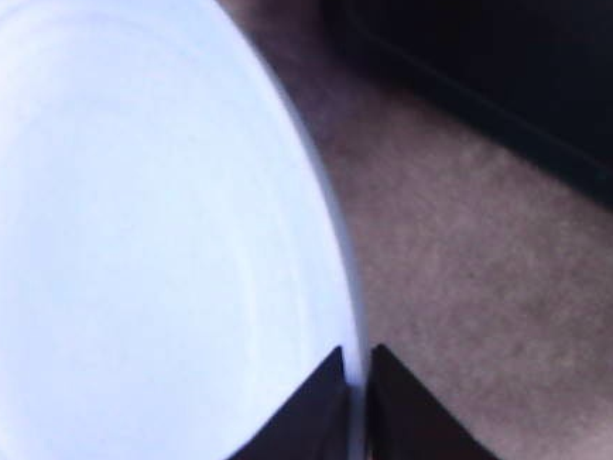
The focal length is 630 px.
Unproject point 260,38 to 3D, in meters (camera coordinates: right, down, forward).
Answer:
(-0.019, -0.080, 0.266)

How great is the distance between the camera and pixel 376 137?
0.240m

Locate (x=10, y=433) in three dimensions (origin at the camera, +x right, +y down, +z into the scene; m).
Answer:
(-0.087, 0.061, 0.200)

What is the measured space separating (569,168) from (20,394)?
0.184m

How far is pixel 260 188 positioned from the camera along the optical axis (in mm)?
141

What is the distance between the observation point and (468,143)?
22.2cm

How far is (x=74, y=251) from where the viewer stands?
7.08 inches

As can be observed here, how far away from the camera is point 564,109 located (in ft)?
0.668

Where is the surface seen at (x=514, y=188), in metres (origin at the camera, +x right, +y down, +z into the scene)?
(0.072, -0.014, 0.214)

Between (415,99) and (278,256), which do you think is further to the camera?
(415,99)

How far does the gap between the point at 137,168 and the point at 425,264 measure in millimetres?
113

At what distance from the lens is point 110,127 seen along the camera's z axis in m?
0.165

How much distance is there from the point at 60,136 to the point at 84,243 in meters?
0.030

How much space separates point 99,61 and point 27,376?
96 mm

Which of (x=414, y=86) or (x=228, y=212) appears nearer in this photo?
(x=228, y=212)

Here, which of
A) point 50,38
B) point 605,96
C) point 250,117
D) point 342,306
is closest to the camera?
point 342,306

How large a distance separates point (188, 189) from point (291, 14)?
133mm

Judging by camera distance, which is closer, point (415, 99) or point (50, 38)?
point (50, 38)

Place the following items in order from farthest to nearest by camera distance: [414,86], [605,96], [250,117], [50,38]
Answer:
[414,86] > [605,96] > [50,38] > [250,117]

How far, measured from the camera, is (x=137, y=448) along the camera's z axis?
0.168 metres

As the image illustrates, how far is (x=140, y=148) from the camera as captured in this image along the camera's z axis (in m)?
0.160

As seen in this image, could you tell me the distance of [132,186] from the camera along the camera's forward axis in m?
0.164

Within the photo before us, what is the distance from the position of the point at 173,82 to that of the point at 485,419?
0.154m
